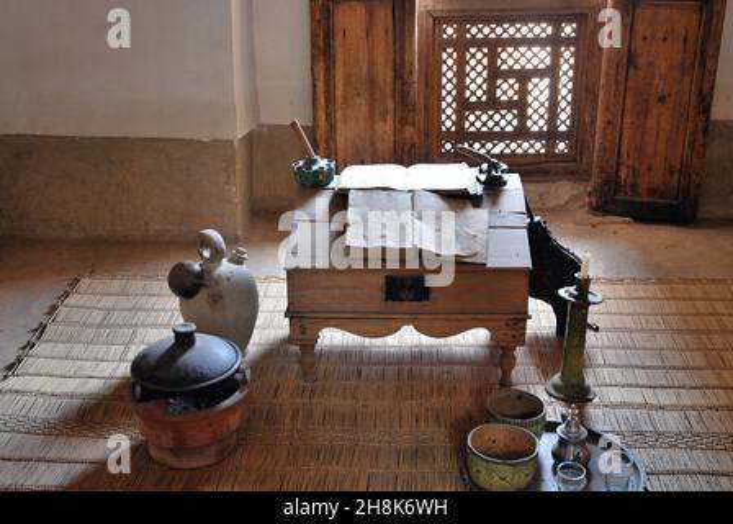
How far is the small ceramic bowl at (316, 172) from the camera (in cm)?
308.6
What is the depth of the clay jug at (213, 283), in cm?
268.0
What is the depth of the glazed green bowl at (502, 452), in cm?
220.5
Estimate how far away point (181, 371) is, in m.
2.283
